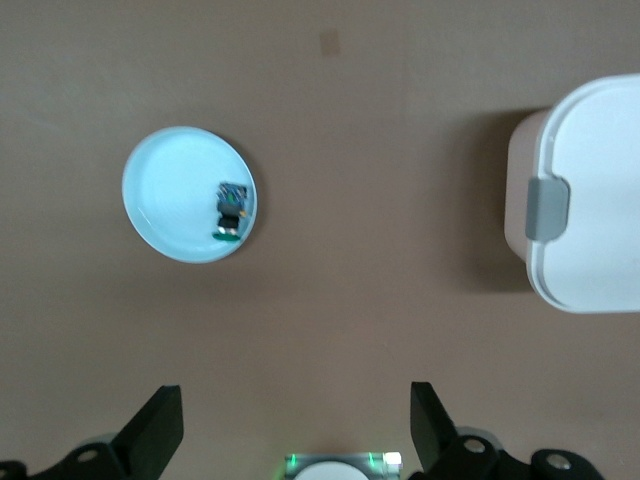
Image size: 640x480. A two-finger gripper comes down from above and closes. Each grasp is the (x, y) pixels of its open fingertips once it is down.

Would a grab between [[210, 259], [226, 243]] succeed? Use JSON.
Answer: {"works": false, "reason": "too_narrow"}

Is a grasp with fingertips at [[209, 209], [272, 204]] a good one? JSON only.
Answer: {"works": true}

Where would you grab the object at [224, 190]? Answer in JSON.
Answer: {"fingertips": [[213, 241], [223, 261]]}

